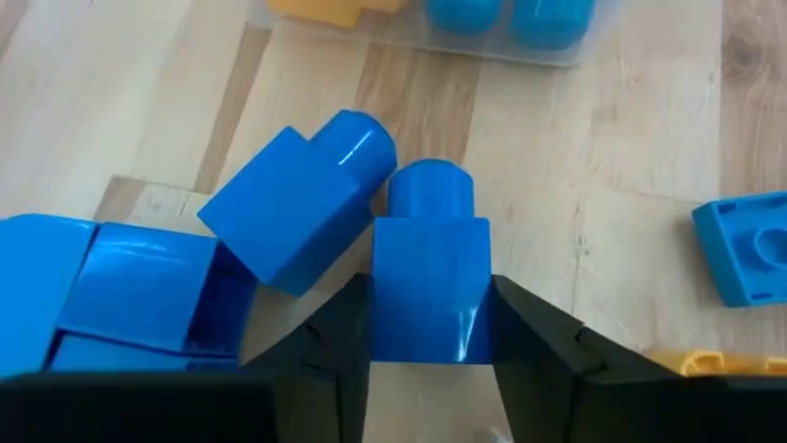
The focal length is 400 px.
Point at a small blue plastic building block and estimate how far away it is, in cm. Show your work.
Location: (431, 256)
Endpoints: (431, 160), (431, 362)
Apparent size = 362 - 160 = 202 px
Real size ~ 5.4 cm
Distance = focal length * real size / apparent size = 400 * 5.4 / 202 = 10.7 cm
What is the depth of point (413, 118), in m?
0.152
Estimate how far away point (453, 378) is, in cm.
12.5
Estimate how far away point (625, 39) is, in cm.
15.4
